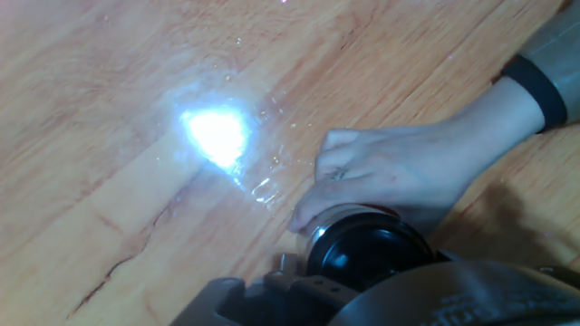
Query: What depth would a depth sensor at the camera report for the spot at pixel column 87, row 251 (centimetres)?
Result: 29.9
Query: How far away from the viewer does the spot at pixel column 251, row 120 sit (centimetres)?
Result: 30.8
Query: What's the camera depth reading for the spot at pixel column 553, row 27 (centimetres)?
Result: 27.0
